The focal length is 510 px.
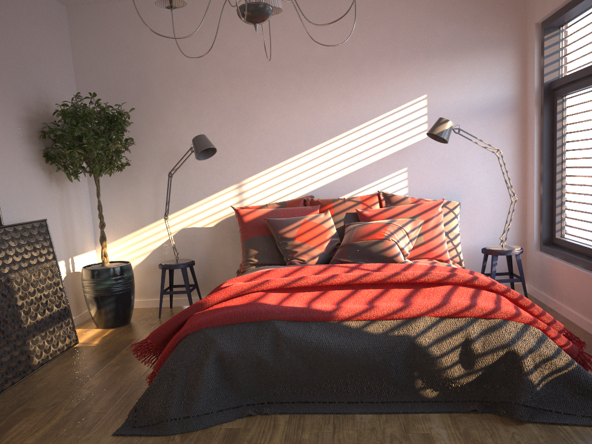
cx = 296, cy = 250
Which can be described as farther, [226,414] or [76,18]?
[76,18]

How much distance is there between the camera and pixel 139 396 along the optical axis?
9.90ft

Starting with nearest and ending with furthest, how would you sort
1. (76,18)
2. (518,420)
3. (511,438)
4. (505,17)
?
(511,438)
(518,420)
(505,17)
(76,18)

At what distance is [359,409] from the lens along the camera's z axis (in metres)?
2.64

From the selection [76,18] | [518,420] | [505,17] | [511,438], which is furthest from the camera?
[76,18]

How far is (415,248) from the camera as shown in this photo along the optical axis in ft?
13.2

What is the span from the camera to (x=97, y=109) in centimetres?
490

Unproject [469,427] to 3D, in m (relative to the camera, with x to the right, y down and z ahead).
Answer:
(0.82, 0.84, 2.42)

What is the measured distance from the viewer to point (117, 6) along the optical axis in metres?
4.74

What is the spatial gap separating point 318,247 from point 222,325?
144 cm

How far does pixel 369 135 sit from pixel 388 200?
654 mm

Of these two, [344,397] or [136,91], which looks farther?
[136,91]

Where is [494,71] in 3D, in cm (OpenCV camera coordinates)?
(177, -159, 456)

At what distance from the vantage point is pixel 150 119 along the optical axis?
192 inches

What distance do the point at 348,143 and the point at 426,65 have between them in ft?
3.18

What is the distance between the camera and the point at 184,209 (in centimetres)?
498

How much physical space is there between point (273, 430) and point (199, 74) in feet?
11.4

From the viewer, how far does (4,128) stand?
3.80 m

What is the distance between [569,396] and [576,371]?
0.13 meters

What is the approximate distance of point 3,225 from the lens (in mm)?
3567

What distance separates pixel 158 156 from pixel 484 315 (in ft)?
11.3

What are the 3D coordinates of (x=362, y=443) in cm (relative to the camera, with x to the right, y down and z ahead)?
(31, 88, 234)

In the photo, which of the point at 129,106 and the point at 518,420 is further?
the point at 129,106
